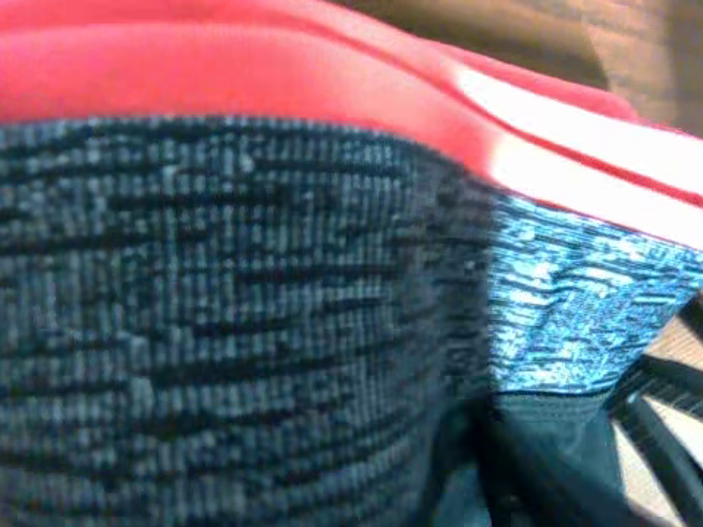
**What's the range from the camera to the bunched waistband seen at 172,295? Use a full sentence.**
From the viewpoint of this photo, the bunched waistband seen at 172,295 is 5.7 cm away.

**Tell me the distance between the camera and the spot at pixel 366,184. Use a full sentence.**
The distance between the lens and the spot at pixel 366,184 is 6.5 cm.

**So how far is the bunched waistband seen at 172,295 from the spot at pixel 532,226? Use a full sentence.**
The bunched waistband seen at 172,295 and the spot at pixel 532,226 sit about 6.1 cm from each other.

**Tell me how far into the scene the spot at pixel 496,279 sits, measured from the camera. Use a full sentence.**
The camera is separated from the spot at pixel 496,279 by 8.6 cm.

